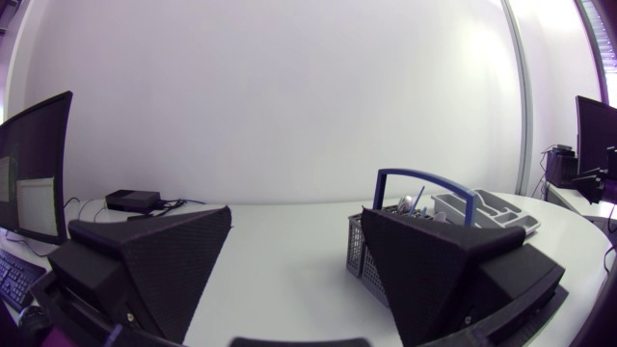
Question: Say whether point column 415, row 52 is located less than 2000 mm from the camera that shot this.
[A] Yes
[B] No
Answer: [A]

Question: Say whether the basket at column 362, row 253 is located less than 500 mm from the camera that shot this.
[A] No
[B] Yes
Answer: [B]

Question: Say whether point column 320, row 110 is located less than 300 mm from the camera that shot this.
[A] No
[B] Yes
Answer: [A]

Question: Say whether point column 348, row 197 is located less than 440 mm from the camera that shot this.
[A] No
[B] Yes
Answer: [A]

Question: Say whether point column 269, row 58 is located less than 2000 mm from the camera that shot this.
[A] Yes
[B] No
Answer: [A]

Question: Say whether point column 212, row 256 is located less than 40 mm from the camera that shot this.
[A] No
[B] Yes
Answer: [A]

